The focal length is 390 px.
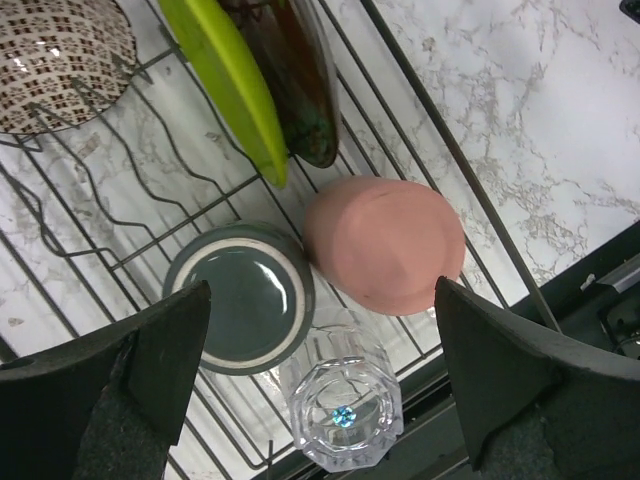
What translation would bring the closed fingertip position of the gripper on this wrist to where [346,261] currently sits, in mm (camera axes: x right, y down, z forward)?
(11, -10, 22)

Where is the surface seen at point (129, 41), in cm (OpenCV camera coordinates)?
(-12.3, -12.5, 24.3)

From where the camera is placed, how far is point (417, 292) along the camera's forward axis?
6.88 inches

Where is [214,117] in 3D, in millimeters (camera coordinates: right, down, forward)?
(-87, -97, 307)

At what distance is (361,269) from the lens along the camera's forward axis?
0.171 meters

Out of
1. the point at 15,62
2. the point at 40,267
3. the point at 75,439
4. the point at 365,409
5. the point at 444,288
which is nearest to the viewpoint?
the point at 75,439

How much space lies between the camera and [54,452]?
2.63 inches

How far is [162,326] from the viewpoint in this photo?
10.7 cm

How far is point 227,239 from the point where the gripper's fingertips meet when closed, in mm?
78

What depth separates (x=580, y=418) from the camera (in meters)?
0.064

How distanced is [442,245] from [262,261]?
3.67 inches

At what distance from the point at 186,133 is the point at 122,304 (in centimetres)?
14.5

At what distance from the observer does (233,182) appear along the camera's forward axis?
31.2 centimetres

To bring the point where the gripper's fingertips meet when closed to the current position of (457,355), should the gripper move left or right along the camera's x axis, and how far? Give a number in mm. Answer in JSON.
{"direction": "right", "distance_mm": 43}

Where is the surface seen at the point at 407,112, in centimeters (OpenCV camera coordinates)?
(6.7, -10.6, 32.0)

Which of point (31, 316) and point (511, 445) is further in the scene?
point (31, 316)

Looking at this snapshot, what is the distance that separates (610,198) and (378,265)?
290mm

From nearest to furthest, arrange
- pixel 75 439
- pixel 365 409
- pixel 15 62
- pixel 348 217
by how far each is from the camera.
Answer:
pixel 75 439
pixel 348 217
pixel 365 409
pixel 15 62

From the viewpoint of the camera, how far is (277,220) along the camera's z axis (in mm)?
317

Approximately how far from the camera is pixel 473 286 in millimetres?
337

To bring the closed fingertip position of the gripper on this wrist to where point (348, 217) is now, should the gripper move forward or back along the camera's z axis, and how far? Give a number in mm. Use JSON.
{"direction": "forward", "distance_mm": 20}

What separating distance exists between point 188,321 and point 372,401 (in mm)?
133

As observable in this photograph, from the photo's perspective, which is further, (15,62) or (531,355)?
(15,62)

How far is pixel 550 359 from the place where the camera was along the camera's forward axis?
2.95 inches

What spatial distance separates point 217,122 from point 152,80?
2.29 inches

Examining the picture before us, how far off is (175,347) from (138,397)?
0.023m
